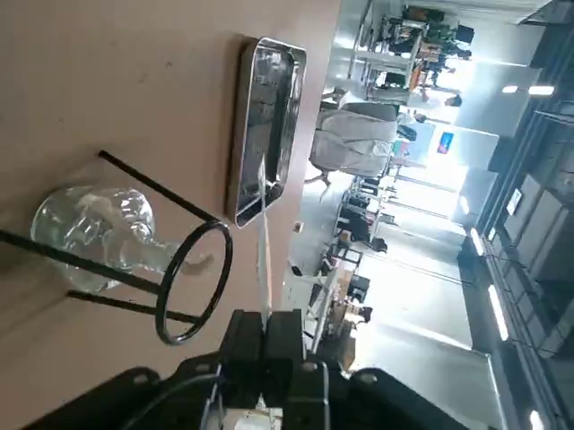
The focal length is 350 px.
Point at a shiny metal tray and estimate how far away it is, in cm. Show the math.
Location: (270, 84)
Endpoints: (249, 222), (276, 41)
Span in the image = √((276 - 249)² + (222 - 41)²) = 183 px
Real span ≈ 26.8 cm
Distance from the camera = focal length · real span / span in the image = 350 · 26.8 / 183 = 51.3 cm
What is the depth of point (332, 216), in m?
6.263
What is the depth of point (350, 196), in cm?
709.7
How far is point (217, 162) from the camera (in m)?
0.444
